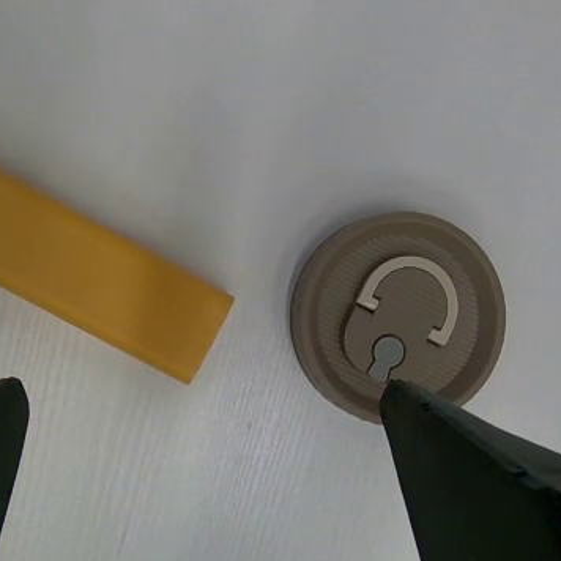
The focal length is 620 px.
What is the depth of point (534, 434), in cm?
35.4
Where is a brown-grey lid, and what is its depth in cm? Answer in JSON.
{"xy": [397, 298], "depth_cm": 32.6}
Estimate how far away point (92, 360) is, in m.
0.33
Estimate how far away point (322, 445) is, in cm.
34.1
